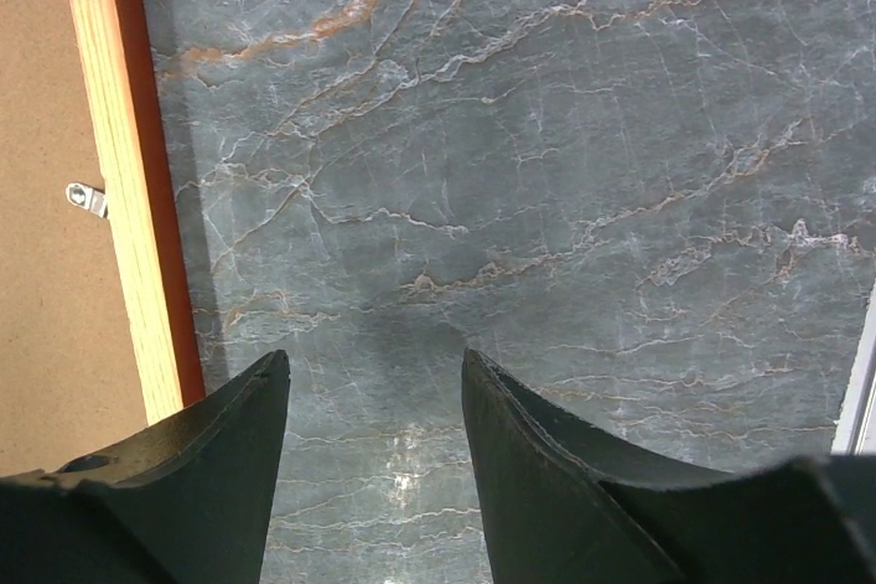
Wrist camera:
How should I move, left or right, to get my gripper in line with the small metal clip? Left.
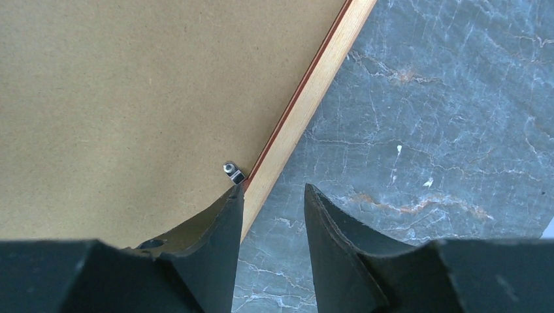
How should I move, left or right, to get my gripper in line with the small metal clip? Left.
